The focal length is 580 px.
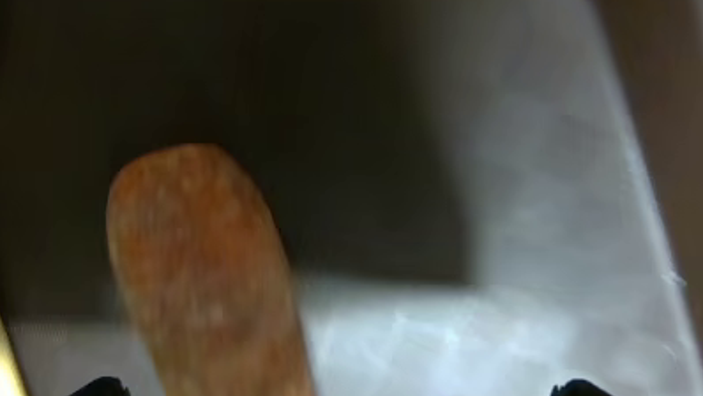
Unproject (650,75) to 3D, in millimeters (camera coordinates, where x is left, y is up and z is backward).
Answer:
(-54, 22, -104)

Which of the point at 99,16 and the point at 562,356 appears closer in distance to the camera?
the point at 99,16

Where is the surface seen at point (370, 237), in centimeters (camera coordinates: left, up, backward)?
(-0.3, -0.7, -10.8)

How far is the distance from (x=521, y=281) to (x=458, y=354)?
0.020 meters

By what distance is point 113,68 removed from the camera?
3.73 inches

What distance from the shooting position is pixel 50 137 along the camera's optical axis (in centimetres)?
9.7

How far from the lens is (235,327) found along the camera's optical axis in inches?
3.86

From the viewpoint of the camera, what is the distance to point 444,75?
0.331 ft

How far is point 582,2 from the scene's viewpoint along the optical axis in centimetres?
9.9

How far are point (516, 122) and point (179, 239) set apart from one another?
0.205 feet

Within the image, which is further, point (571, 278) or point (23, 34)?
point (571, 278)

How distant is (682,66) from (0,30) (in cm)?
11.7

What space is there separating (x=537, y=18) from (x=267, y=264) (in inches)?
2.48

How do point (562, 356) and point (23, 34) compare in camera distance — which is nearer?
point (23, 34)

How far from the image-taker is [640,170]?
0.110 metres

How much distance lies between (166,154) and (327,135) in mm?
28

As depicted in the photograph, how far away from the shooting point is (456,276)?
11.2 centimetres

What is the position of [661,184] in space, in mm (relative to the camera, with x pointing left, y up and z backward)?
(-59, 3, -111)

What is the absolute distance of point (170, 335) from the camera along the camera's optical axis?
3.81 inches

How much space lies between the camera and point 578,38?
0.101 meters
